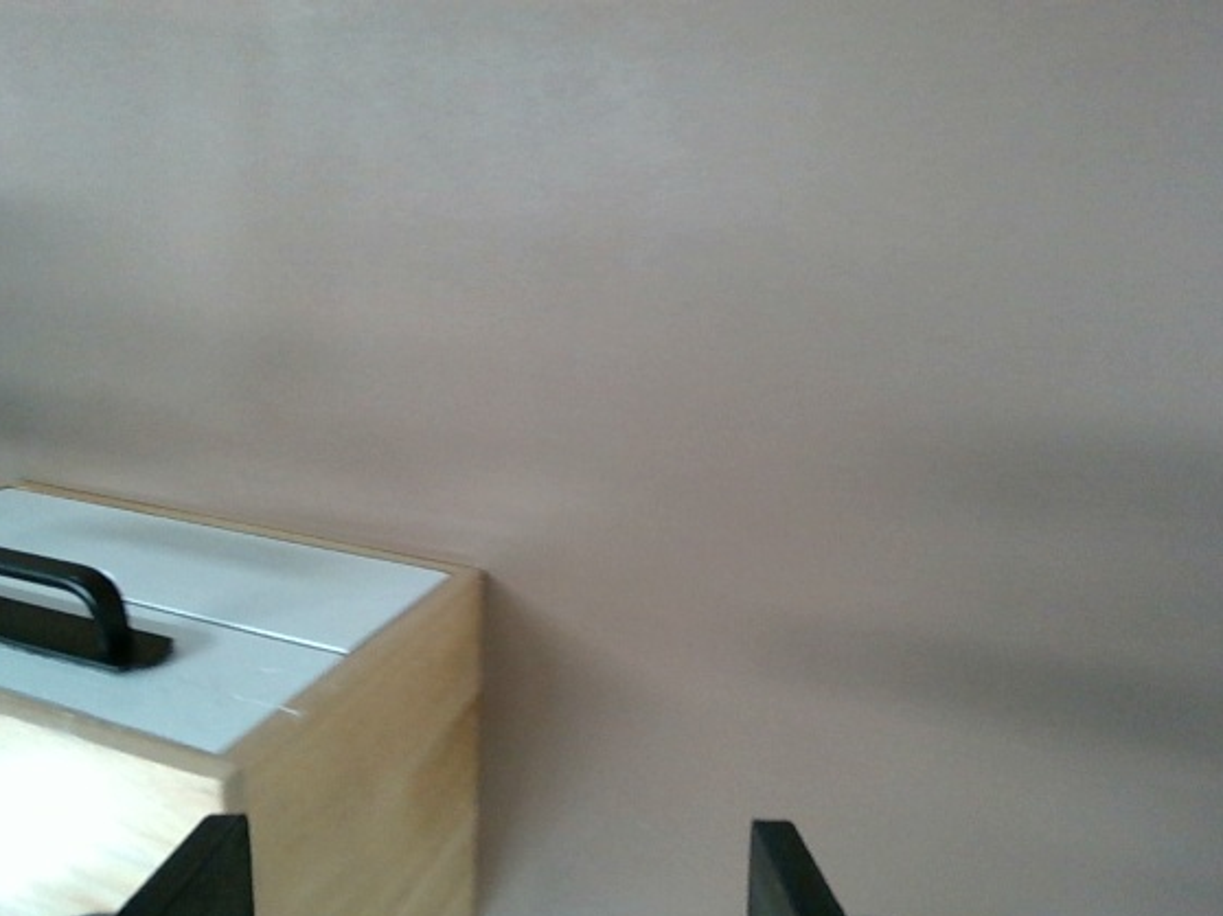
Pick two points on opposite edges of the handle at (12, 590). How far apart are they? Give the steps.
True span ≈ 3.7 cm
Endpoints: (0, 641), (21, 553)
Span in the image = √((21 − 0)² + (641 − 553)²) = 90 px
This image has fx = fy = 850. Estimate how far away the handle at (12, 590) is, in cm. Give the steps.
Depth = focal length × true span / span in the image = 850 × 3.7 / 90 = 34.9 cm
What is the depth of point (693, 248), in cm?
36.9
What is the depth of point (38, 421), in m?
0.533
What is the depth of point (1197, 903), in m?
0.380
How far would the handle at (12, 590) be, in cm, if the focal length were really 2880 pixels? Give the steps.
Depth = focal length × true span / span in the image = 2880 × 3.7 / 90 = 118.4 cm
